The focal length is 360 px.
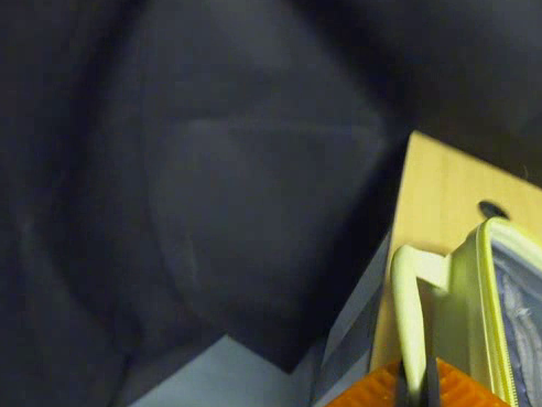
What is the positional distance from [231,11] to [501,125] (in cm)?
41.3

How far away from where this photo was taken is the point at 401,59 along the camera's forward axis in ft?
1.317

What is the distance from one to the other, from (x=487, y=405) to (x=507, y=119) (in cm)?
46.3

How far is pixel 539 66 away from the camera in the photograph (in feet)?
1.032

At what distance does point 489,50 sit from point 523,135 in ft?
0.544

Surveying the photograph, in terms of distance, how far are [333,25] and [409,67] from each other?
120 millimetres

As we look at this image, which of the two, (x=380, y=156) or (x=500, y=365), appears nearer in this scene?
(x=500, y=365)

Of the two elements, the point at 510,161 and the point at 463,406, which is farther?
the point at 510,161

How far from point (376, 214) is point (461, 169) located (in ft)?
0.543

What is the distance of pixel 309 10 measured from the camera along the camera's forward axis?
1.275 feet

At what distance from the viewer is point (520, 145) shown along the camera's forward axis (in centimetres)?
42.1

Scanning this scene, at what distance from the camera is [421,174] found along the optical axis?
427 mm

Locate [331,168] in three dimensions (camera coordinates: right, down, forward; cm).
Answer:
(8.9, -6.0, 52.2)

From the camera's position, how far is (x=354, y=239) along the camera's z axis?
58.7 cm

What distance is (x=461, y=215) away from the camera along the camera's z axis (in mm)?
379

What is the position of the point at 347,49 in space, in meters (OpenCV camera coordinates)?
(0.082, -0.230, 0.419)

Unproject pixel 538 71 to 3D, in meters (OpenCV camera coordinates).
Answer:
(0.313, -0.203, 0.320)

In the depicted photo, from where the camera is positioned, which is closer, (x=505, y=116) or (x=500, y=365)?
(x=500, y=365)

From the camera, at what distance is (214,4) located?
14.76 inches

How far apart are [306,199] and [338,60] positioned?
24.1cm

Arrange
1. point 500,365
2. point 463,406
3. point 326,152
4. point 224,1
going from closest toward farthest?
point 463,406 < point 500,365 < point 224,1 < point 326,152

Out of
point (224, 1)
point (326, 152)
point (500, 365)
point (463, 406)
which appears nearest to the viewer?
point (463, 406)

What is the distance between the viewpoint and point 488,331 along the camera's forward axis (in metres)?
0.136
